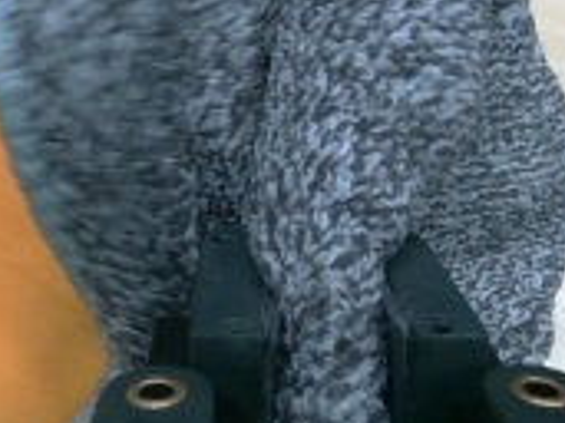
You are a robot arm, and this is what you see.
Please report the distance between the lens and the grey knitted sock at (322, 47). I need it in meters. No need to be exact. That's 0.09 meters.
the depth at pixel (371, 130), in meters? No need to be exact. The depth is 0.09 meters.
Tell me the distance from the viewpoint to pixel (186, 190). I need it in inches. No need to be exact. It's 4 inches away.
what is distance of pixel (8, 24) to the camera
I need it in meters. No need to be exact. Somewhere near 0.09 meters.
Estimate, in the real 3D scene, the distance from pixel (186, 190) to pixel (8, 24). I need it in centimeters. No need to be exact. 3 centimeters
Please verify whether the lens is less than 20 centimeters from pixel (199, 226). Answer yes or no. Yes
